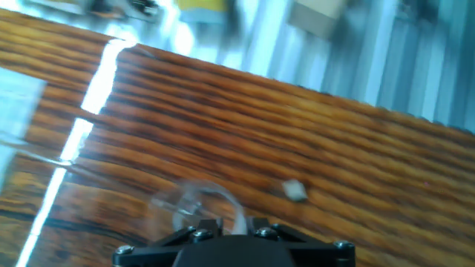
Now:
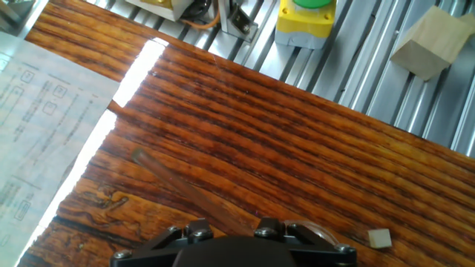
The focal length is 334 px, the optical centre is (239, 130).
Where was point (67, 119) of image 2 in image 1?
[0, 122]
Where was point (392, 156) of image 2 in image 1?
[300, 114]
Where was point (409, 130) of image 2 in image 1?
[315, 88]
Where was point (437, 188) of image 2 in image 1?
[343, 136]
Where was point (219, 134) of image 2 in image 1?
[141, 115]
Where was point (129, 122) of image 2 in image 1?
[56, 115]
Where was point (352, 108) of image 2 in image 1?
[259, 74]
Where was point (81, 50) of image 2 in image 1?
[3, 54]
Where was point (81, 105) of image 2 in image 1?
[11, 107]
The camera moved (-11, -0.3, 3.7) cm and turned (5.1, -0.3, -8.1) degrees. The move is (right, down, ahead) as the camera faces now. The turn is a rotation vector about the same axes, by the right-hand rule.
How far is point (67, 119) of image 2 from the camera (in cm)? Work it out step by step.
Match in image 1: (0, 122)
Lens distortion: small
Without the rotation = (0, 122) rotated by (-5.1, 0.3, 8.1) degrees = (5, 118)
Shift in x = 5 - 67 = -62 px
Pixels from centre = 5 - 239 = -234 px
Depth = (focal length * move right - pixels from centre * move ahead) / shift = (334 * (-11) - (-234) * 3.7) / (-62) = (-3674 - (-865.8)) / (-62) = -2808.2 / (-62) = 45.3 cm
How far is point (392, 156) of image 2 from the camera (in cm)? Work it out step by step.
Match in image 1: (300, 114)
Lens distortion: small
Without the rotation = (300, 114) rotated by (-5.1, 0.3, 8.1) degrees = (301, 153)
Shift in x = 301 - 392 = -91 px
Pixels from centre = 301 - 239 = 62 px
Depth = (focal length * move right - pixels from centre * move ahead) / shift = (334 * (-11) - 62 * 3.7) / (-91) = (-3674 - 229.4) / (-91) = -3903.4 / (-91) = 42.9 cm
